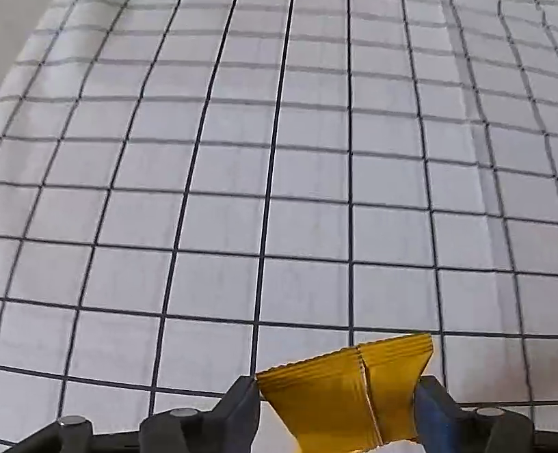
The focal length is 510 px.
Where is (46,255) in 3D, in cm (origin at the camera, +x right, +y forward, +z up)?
(-13.3, 27.0, -1.4)

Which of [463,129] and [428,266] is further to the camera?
[463,129]

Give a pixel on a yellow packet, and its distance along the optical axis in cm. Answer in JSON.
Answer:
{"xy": [353, 402], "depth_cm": 14.9}

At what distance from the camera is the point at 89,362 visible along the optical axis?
0.783 ft

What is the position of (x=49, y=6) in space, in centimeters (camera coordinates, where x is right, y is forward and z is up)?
(-20.8, 39.5, 19.7)

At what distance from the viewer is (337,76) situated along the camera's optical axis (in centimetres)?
34.9

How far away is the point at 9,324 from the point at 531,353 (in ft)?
0.923

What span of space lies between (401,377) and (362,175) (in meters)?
0.172

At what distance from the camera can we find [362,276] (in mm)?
267

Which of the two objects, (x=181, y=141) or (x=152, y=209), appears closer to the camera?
(x=152, y=209)

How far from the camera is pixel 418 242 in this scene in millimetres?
278

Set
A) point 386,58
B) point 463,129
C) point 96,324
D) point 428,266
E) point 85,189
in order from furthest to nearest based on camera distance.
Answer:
point 386,58, point 463,129, point 85,189, point 428,266, point 96,324

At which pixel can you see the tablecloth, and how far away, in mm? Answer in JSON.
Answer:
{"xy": [342, 153], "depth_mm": 311}

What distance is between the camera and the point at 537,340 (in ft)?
0.809

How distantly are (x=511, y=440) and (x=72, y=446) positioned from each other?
0.080 m

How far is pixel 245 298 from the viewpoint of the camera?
0.259 metres

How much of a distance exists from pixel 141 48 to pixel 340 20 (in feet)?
0.514

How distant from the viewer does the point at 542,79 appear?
0.363 meters

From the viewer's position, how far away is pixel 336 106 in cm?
33.3
